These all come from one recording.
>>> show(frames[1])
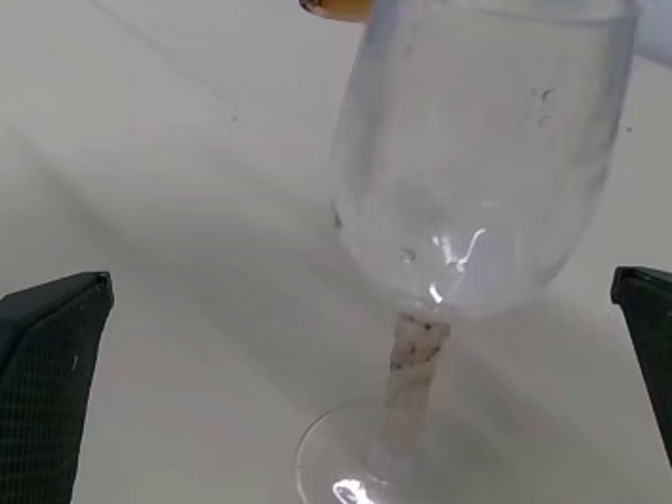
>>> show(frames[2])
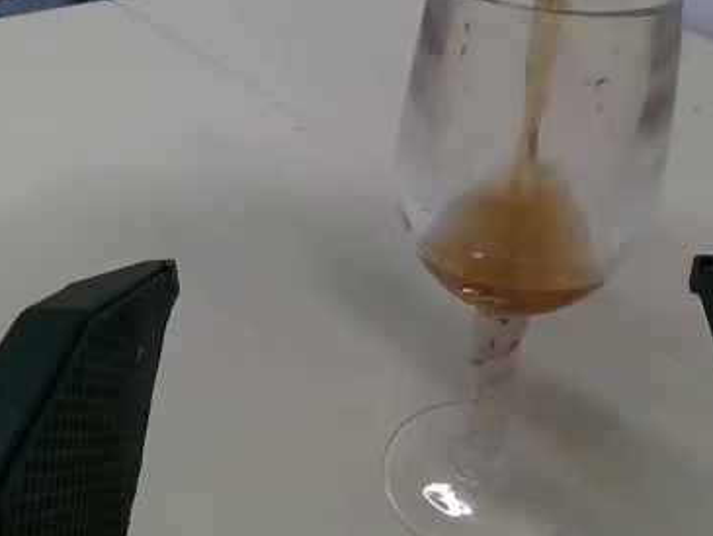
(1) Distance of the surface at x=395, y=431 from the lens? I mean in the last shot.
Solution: about 302 mm
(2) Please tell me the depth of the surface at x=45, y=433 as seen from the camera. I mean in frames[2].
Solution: about 65 mm
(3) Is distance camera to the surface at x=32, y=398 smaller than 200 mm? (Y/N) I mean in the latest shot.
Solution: Y
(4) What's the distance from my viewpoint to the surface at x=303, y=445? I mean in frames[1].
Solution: about 286 mm
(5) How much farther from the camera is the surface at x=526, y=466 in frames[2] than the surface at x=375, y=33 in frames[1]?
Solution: 117 mm
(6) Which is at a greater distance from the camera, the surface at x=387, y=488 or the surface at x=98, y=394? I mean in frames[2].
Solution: the surface at x=387, y=488
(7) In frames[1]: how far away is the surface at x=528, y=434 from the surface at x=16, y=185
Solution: about 297 mm
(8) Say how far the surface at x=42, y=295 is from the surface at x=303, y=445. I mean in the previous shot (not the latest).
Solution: about 212 mm
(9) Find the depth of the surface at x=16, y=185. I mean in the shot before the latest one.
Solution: about 411 mm
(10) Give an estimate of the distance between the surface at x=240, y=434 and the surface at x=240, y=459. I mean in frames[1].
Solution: about 11 mm
